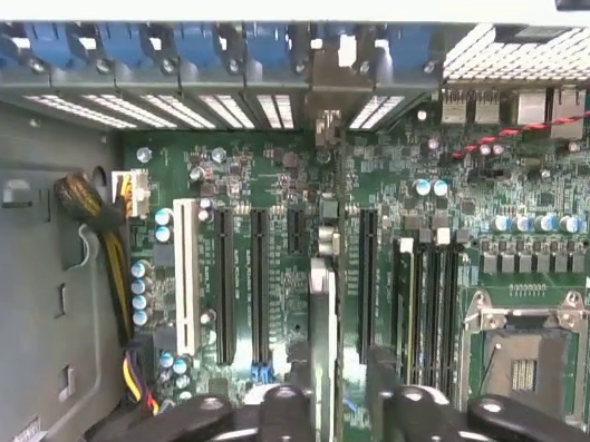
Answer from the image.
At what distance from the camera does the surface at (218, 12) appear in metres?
about 0.098 m

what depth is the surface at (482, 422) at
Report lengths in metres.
about 0.093 m

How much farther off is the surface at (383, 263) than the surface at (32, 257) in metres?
about 0.073 m

